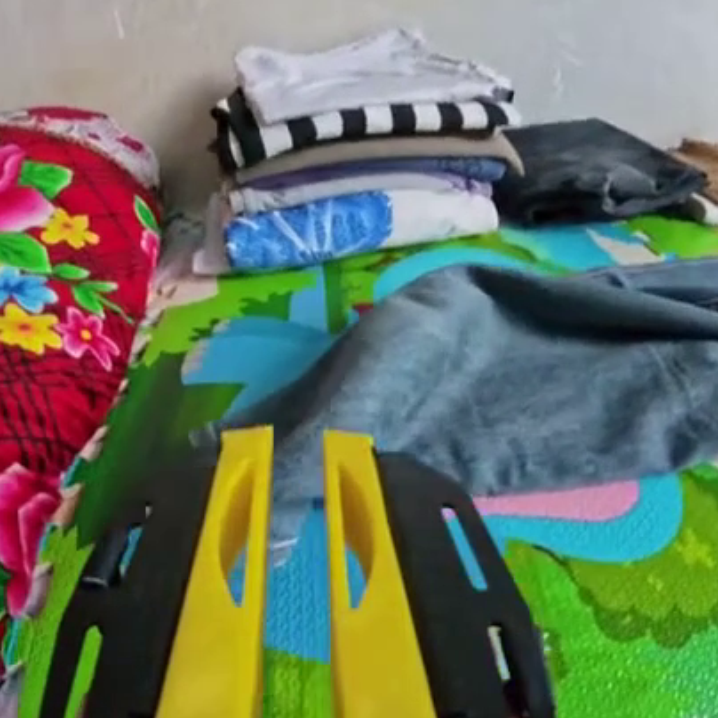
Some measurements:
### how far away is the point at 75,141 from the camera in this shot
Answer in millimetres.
731mm

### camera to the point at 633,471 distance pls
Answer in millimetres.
389mm

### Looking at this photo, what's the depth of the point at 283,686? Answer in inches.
10.8in

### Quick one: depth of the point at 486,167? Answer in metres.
0.762m

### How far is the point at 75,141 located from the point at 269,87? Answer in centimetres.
34.0cm

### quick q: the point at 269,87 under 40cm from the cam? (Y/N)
N

